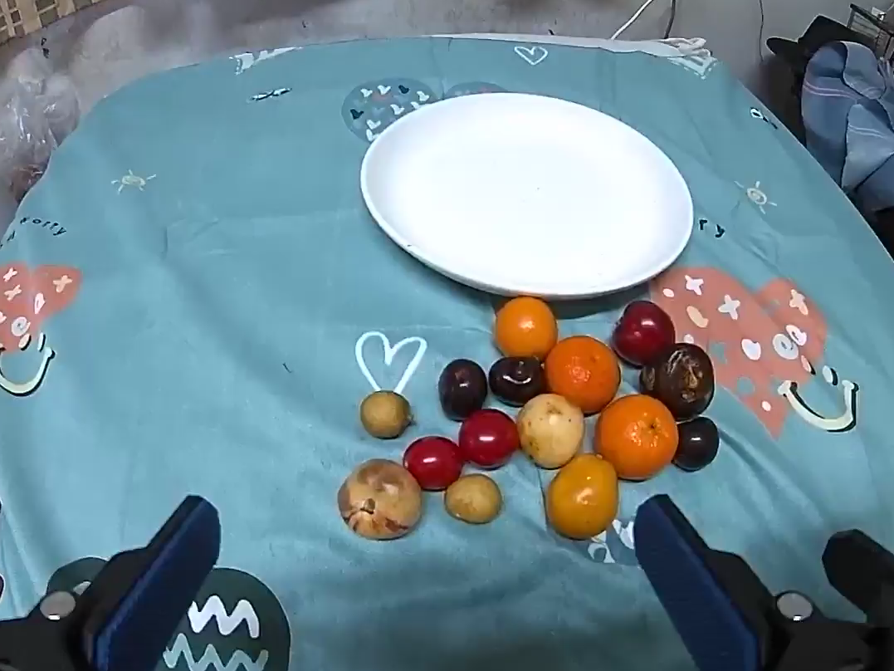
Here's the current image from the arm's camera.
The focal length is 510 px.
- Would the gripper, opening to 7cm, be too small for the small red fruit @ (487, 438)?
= No
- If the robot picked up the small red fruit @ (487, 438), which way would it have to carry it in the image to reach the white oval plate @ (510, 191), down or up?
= up
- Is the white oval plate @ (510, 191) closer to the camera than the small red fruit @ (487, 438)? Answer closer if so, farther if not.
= farther
